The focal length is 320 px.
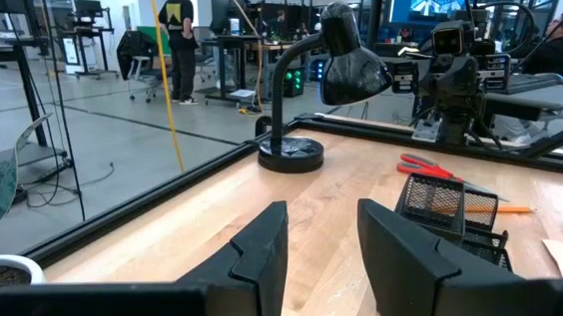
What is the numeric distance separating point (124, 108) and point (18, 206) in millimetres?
2661

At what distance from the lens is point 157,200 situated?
45.4 centimetres

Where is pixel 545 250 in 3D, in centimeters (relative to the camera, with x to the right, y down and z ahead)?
(31.6, 11.1, 37.5)

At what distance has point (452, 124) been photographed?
67.7 cm

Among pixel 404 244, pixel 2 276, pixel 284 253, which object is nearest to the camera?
pixel 404 244

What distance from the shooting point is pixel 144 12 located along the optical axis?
5.885 metres

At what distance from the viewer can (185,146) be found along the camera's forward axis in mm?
3180

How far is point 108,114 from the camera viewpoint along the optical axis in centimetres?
419.7

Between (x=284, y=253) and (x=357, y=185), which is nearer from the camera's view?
(x=284, y=253)

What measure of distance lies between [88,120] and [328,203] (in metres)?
4.241

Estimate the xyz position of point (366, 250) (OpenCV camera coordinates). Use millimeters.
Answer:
(25, 27, 95)

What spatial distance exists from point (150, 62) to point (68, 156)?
2.550 meters

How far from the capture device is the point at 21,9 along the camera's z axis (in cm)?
208.7

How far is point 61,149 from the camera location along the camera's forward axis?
295.9cm

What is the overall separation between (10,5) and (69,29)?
443.9 centimetres

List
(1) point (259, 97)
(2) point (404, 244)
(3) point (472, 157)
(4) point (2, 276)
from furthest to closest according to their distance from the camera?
(1) point (259, 97) > (3) point (472, 157) > (4) point (2, 276) > (2) point (404, 244)

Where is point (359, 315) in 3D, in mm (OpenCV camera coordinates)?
(70, 141, 287)

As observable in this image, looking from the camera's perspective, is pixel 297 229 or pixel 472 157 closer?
pixel 297 229

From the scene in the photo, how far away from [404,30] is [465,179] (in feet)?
3.111

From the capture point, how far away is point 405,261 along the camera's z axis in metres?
0.070

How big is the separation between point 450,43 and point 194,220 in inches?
19.22

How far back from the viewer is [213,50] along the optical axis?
5042 mm

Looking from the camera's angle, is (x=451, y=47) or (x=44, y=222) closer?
(x=451, y=47)
